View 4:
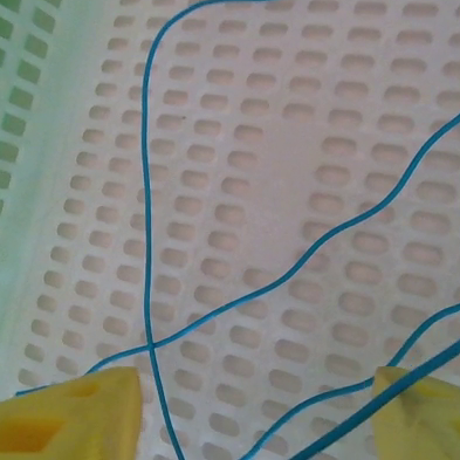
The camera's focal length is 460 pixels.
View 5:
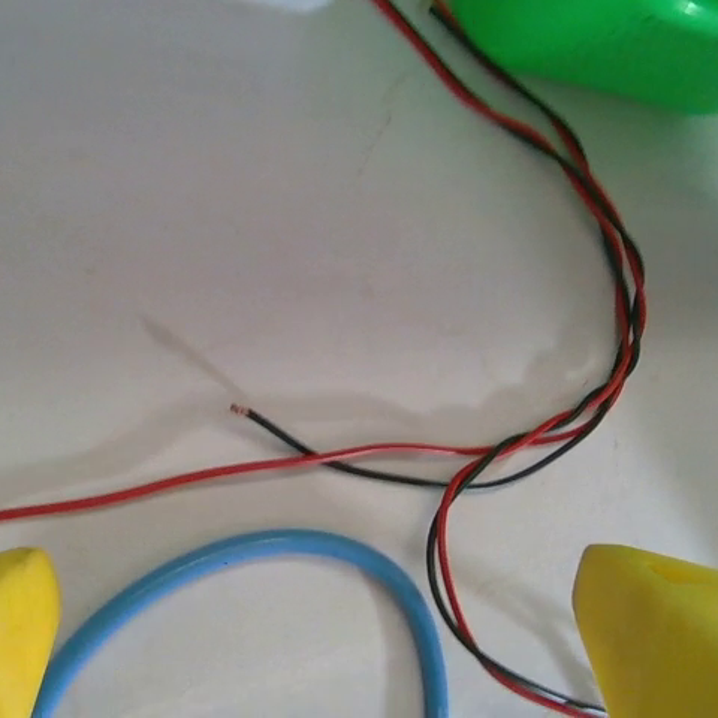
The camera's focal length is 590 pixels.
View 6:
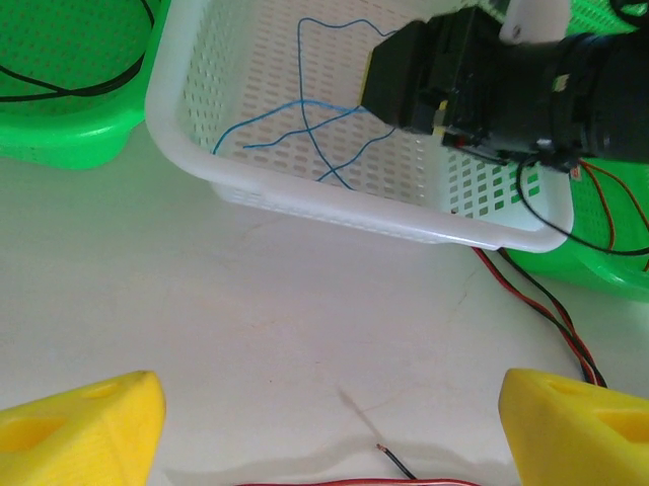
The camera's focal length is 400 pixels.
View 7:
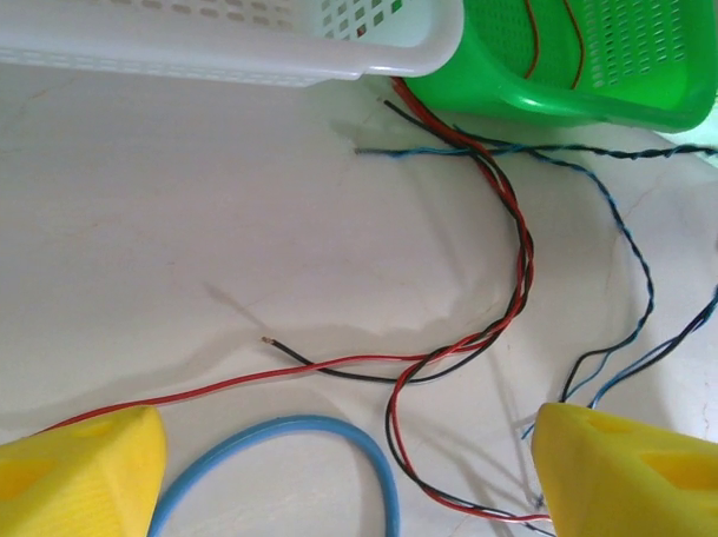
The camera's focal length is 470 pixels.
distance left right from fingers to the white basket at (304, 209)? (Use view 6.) 0.013 m to the left
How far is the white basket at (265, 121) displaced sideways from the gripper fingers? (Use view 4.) 0.003 m to the right
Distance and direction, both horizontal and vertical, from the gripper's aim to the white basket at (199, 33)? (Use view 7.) 0.054 m to the left, then 0.072 m up
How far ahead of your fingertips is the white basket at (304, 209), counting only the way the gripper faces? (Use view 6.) ~0.120 m
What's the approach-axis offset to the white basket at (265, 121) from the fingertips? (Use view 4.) ~0.085 m
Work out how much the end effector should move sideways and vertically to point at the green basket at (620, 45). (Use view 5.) 0.122 m to the right, then 0.084 m up
